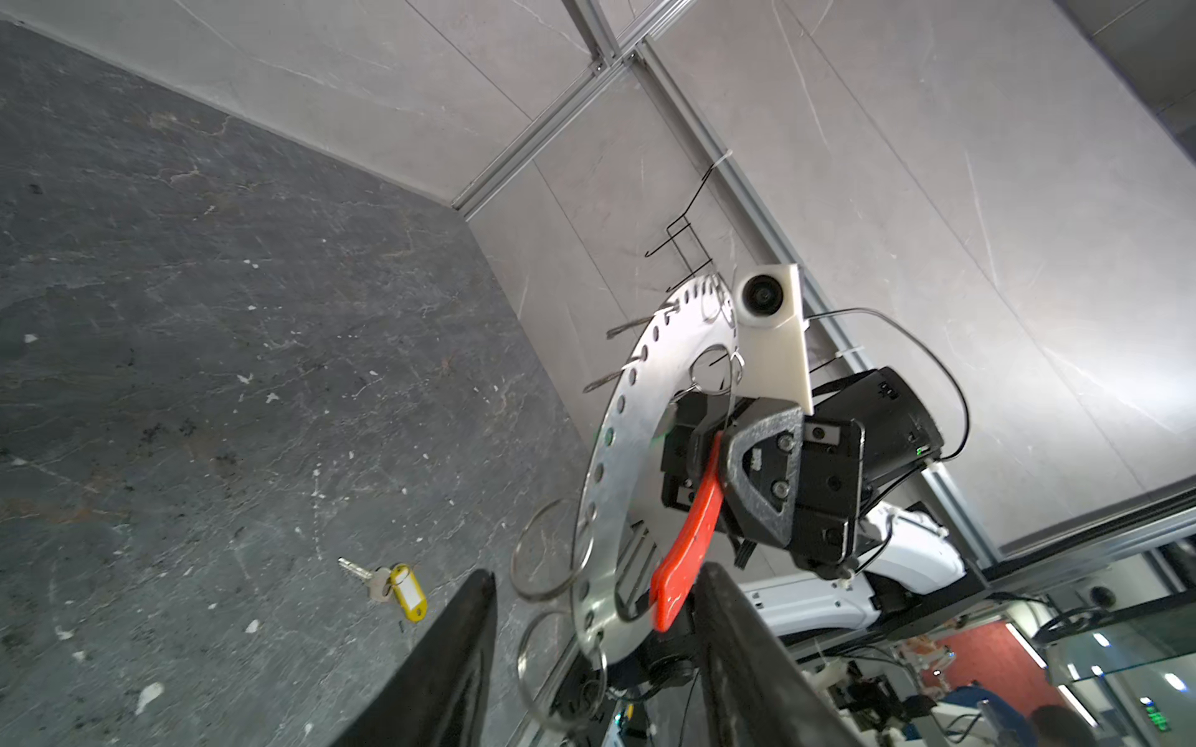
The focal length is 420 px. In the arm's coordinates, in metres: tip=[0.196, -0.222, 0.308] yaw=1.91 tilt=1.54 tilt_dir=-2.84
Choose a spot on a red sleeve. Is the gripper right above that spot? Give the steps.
Red sleeve: at (689, 537)
Going straight down, the gripper lands: below the image
Offset right in the image ≈ 0.045 m
Offset up in the image ≈ 0.039 m
Image right, in the arm's axes = (cos(yaw), sin(yaw)) = (cos(1.91), sin(1.91)) = (-0.333, 0.943)
Image up, in the arm's axes = (-sin(yaw), cos(yaw)) = (-0.943, -0.333)
Move = offset right · image right + offset up · image up = 0.045 · (-0.333, 0.943) + 0.039 · (-0.943, -0.333) = (-0.052, 0.029) m
Goal = tip + move = (0.196, -0.222) + (-0.052, 0.029) = (0.144, -0.193) m
Length of the move = √((-0.052)² + 0.029²) = 0.060 m
Lined up (within 0.02 m)? 0.060 ≥ 0.02, so no
